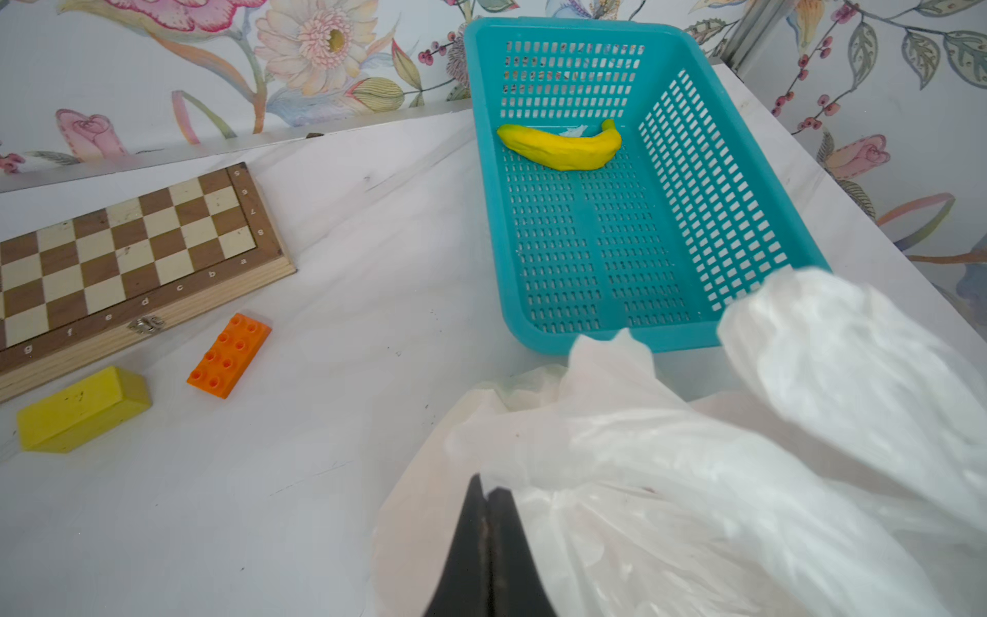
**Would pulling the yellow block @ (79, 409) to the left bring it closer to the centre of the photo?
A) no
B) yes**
A

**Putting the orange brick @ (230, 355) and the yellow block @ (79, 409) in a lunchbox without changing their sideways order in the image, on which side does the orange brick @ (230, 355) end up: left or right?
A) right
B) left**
A

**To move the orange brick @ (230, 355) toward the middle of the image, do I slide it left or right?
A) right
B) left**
A

